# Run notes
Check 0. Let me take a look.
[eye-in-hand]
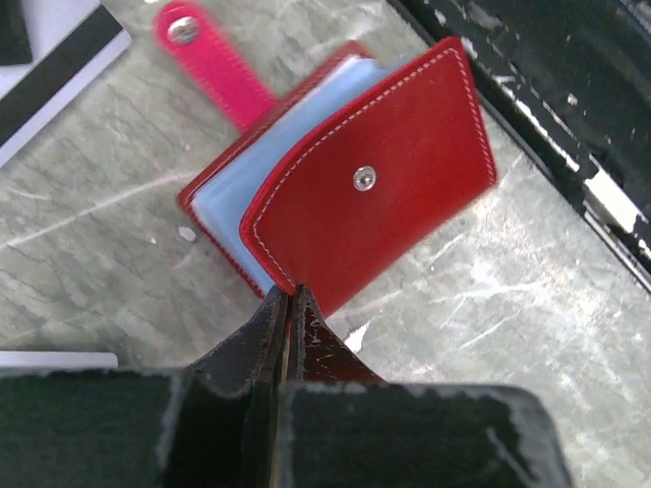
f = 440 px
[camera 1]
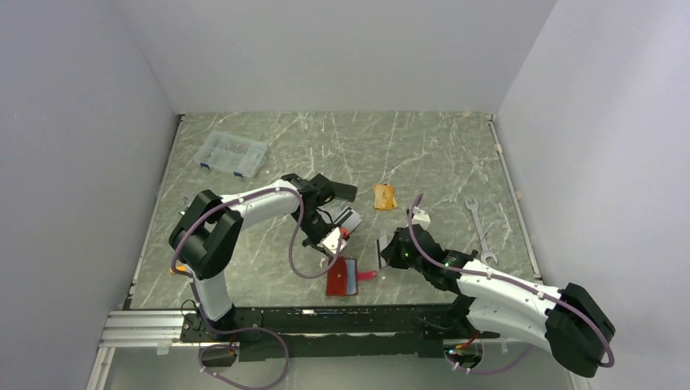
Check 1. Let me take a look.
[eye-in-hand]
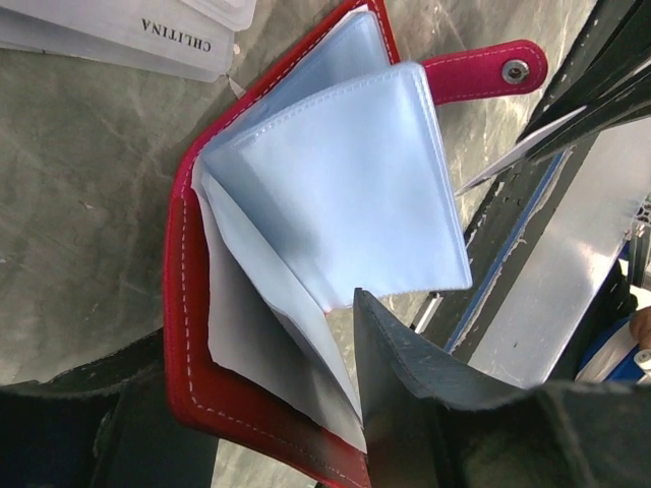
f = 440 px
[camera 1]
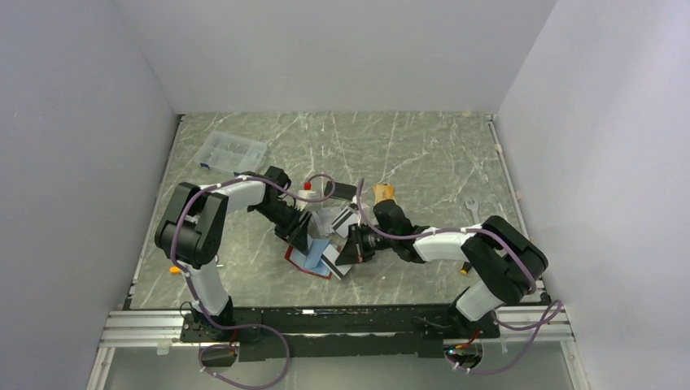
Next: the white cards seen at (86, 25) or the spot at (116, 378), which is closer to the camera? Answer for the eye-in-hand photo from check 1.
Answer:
the spot at (116, 378)
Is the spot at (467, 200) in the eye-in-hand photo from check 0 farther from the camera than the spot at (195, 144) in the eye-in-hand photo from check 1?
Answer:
yes
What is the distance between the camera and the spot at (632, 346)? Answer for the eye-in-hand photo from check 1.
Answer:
89.8 cm
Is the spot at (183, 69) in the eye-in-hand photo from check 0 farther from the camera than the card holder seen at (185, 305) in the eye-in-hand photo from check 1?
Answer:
yes
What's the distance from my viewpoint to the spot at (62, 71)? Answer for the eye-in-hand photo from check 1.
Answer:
9.6 cm
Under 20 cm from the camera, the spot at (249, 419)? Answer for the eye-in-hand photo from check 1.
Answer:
yes
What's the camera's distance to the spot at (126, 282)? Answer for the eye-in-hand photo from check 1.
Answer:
12.7 cm
